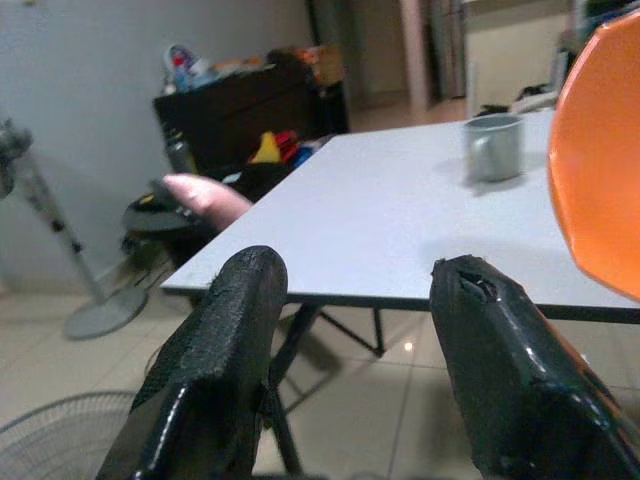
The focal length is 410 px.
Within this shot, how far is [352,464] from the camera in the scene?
91.5cm

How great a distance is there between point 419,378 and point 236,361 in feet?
3.612

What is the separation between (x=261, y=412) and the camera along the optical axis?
0.242 feet

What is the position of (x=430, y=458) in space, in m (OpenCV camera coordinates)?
(0.230, 0.468, 0.889)

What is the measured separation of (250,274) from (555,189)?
0.811 feet

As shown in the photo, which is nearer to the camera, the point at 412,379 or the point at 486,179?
the point at 486,179

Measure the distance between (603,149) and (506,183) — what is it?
1.072 ft

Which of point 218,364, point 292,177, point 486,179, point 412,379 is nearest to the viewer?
point 218,364

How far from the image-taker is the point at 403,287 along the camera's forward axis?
0.412 metres

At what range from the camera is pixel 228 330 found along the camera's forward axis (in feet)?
0.217

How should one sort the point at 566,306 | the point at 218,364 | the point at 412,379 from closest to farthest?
the point at 218,364 → the point at 566,306 → the point at 412,379

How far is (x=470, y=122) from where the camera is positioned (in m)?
0.599

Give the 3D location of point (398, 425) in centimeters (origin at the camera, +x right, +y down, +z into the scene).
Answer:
(17.5, 43.4, 97.4)

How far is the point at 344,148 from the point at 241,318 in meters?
0.869

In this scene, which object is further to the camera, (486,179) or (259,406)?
(486,179)

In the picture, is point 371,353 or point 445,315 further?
point 371,353

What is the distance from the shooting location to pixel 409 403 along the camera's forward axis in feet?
3.347

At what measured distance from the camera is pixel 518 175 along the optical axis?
59.7cm

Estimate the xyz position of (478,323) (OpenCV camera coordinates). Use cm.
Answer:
(2.8, 1.4, 7.4)

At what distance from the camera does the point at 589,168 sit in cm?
26.6

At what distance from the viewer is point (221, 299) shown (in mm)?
73

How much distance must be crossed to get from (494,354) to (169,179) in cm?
99.5

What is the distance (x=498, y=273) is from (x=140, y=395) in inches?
2.68
